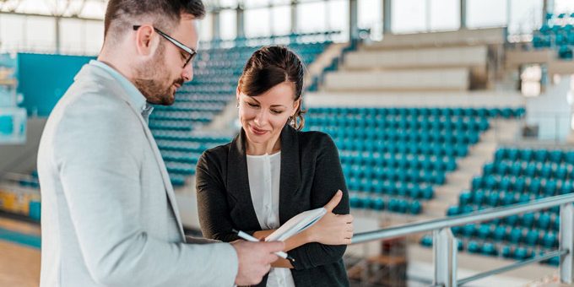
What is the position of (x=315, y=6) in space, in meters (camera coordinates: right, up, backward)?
(0.79, 3.83, -18.70)

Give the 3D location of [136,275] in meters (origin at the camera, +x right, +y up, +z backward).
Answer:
(-0.21, -0.19, -0.96)

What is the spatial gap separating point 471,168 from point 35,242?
669 centimetres

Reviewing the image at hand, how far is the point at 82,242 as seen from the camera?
3.15 ft

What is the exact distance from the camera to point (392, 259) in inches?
333

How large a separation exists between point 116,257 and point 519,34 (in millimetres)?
13635

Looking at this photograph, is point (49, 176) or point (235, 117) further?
point (235, 117)

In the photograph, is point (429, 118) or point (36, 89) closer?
point (429, 118)

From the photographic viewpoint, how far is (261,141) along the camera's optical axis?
145 cm

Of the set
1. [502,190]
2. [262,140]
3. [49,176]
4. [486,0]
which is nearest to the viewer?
[49,176]

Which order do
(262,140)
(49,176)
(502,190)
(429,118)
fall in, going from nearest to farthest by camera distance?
(49,176) → (262,140) → (502,190) → (429,118)

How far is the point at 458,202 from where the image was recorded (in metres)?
9.65

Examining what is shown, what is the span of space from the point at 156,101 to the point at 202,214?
17.6 inches

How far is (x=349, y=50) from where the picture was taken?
15664 millimetres

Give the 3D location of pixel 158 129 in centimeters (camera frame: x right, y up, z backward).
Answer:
(-315, 34, -1638)

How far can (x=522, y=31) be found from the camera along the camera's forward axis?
529 inches

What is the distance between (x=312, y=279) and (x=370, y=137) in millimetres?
10593

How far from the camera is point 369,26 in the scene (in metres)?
16.0

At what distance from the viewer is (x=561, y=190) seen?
884 cm

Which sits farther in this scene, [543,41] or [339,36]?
[339,36]

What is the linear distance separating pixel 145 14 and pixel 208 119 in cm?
1482

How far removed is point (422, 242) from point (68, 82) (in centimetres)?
1065

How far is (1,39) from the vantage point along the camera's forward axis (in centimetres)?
2005
